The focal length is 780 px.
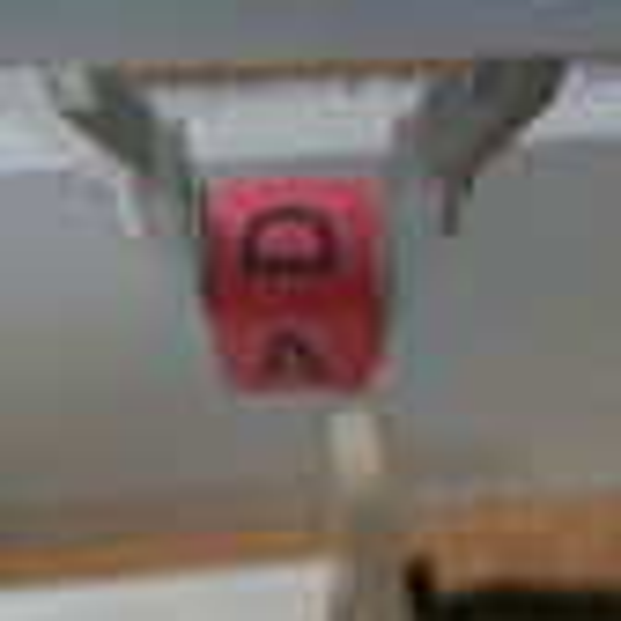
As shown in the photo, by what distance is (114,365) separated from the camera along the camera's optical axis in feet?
1.250

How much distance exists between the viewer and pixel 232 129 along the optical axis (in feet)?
1.136

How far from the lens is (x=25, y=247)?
13.21 inches

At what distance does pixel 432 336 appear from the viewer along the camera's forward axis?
0.389 m

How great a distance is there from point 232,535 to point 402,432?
0.389 ft

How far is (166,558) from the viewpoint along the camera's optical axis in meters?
0.445

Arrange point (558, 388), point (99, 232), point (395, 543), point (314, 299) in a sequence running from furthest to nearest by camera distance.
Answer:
point (558, 388), point (99, 232), point (395, 543), point (314, 299)

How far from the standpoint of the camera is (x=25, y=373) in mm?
378

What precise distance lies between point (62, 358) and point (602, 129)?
26.7cm

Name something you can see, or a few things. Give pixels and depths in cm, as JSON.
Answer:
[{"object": "pink block", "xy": [292, 284], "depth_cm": 18.3}]

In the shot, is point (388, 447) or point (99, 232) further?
point (388, 447)

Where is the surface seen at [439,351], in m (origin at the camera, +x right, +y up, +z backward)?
(0.062, -0.020, -0.395)

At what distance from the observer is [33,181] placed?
0.319 m

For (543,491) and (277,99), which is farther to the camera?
(543,491)

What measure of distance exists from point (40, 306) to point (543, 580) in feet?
0.988

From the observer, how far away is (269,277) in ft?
0.602

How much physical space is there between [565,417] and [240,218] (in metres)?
0.302

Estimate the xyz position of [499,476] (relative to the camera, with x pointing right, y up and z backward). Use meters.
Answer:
(0.107, -0.098, -0.459)
